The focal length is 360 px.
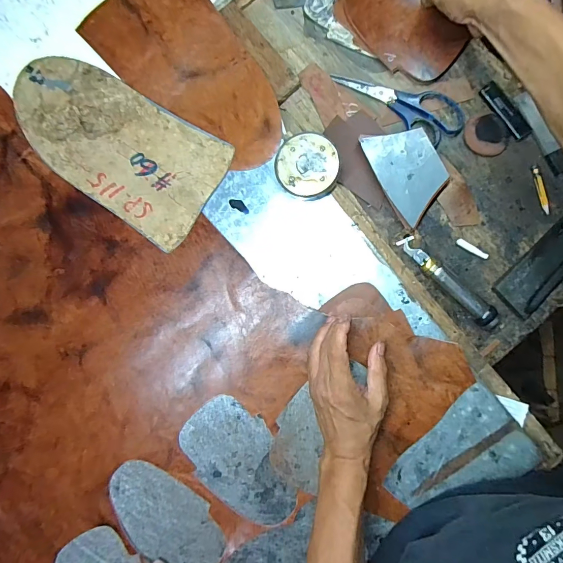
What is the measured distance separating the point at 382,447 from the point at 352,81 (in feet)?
1.508

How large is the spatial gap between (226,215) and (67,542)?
1.483 feet

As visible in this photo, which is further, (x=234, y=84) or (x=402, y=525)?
(x=234, y=84)

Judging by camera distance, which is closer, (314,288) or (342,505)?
(342,505)

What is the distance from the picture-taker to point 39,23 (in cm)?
45.9

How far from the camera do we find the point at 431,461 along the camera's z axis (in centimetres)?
41.6

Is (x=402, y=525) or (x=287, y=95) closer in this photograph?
(x=402, y=525)

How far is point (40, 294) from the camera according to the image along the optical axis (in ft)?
1.549

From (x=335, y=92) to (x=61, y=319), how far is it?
1.503 ft

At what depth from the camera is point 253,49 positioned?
0.450 meters

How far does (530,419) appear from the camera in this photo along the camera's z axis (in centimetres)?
40.4

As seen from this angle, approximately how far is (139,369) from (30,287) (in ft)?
0.568

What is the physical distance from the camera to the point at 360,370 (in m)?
0.424

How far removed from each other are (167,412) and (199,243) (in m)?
0.212

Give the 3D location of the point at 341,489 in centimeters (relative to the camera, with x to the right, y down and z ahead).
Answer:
(6.1, 20.6, 36.6)

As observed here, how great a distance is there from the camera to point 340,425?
0.383m

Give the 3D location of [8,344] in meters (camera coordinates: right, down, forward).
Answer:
(-0.348, 0.080, 0.483)

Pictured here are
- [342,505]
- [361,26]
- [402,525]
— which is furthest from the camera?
[361,26]

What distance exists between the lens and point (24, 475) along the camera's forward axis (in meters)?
0.484

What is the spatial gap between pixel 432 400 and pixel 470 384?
47 millimetres

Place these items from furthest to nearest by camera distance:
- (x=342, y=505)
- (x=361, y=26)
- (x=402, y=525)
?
(x=361, y=26) → (x=402, y=525) → (x=342, y=505)

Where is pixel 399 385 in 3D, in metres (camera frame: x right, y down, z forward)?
(0.137, 0.119, 0.417)

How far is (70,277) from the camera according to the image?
18.69 inches
